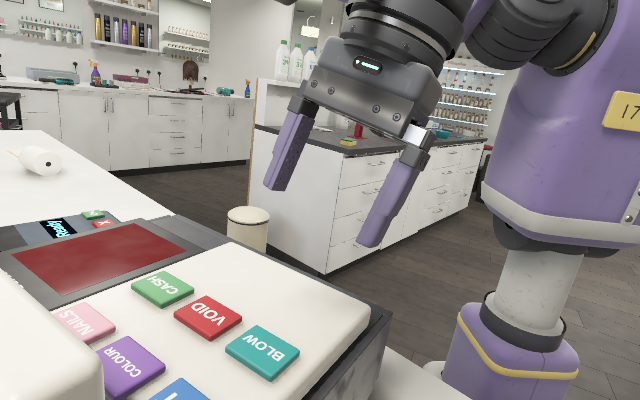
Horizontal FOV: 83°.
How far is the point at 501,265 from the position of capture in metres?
2.879

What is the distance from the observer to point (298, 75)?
2381mm

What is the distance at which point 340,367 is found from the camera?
0.980ft

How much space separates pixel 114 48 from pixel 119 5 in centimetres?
42.2

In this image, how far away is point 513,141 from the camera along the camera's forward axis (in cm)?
50.2

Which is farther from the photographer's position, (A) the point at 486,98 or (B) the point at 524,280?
(A) the point at 486,98

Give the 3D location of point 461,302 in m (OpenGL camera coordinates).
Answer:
(0.880, -0.638, -2.268)

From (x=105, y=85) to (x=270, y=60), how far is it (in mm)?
2463

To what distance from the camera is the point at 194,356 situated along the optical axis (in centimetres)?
25.6

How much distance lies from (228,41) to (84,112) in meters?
2.096

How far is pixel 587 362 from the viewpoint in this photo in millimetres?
1876

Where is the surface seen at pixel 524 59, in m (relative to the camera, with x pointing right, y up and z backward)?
(0.236, 0.162, -0.421)

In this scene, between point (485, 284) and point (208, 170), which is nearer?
point (485, 284)

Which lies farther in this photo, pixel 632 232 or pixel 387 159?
pixel 387 159

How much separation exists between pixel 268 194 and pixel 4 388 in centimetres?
230.8

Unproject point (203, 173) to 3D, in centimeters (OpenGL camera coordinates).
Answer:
(-133.8, 30.4, -418.7)

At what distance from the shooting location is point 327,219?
2.100 metres

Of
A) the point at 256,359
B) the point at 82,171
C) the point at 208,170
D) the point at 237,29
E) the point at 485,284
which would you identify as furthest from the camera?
the point at 237,29

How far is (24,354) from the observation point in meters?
0.121

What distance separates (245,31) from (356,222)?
3.638m

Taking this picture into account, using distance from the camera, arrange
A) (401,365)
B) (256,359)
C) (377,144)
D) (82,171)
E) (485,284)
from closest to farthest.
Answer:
(256,359) → (401,365) → (82,171) → (377,144) → (485,284)

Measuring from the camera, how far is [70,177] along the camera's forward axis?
93.5 centimetres

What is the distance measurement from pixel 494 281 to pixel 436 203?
0.848 meters
